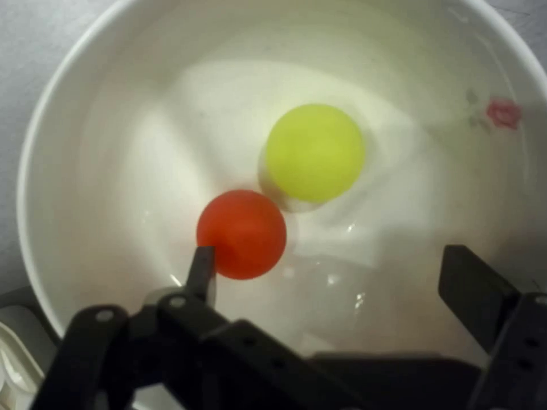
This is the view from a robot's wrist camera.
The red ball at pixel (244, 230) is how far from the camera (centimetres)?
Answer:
16.2
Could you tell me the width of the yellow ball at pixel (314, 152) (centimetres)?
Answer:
4.1
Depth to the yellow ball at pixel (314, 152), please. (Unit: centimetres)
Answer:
16.8
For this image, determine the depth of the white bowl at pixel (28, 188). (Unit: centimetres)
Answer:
14.7
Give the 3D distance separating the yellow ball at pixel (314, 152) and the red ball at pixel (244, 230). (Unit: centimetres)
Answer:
4.3
